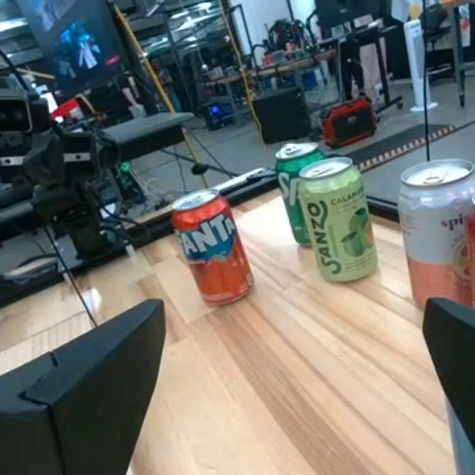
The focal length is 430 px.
Viewed from the camera, which direction does the red can @ [202, 217] move if it trades places with the silver-topped can @ [440, 184]: right or left?

Right

Nudging the red can @ [202, 217] sideways with fingers on its left side in the camera's view: toward the gripper or away from the gripper?

Toward the gripper

To shift a zoomed-in viewing window from the green can @ [331, 190] over to the silver-topped can @ [440, 184], would the window move left or right?

Right

